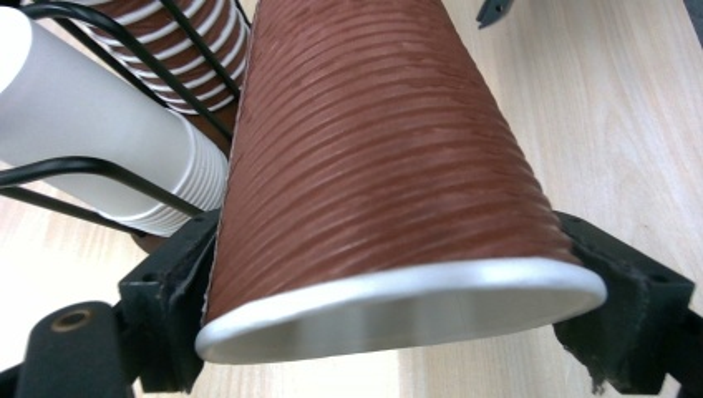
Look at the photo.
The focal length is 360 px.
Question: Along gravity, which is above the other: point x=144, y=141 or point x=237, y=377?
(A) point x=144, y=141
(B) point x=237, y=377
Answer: A

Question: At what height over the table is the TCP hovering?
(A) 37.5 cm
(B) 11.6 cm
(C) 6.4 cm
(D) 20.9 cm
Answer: B

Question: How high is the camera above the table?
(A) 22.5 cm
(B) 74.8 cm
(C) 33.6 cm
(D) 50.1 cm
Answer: A

